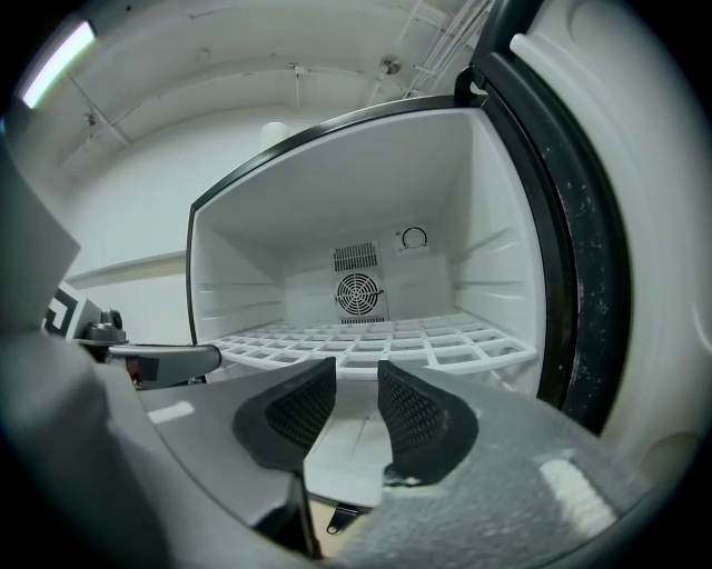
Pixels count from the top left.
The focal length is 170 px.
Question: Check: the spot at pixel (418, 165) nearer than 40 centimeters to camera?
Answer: yes

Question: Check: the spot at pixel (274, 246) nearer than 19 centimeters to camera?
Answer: no

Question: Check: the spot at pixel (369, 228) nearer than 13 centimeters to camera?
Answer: no

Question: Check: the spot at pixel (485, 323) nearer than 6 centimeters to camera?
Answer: no

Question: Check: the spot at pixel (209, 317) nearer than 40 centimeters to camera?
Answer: yes

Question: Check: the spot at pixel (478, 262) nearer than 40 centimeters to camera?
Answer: yes

